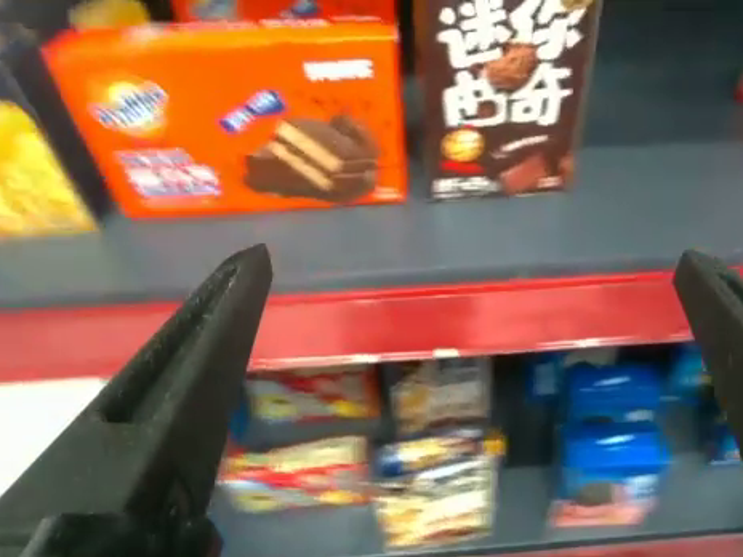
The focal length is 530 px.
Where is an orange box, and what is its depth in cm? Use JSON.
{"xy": [237, 117], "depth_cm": 29.8}
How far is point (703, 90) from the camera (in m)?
0.464
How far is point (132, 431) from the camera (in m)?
0.076
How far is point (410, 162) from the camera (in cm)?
37.6
